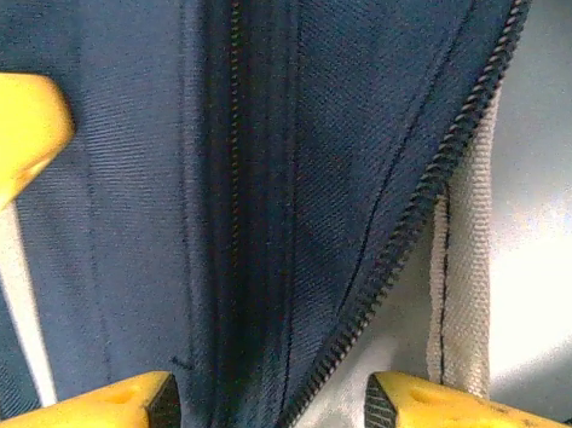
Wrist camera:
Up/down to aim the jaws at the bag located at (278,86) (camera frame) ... Up
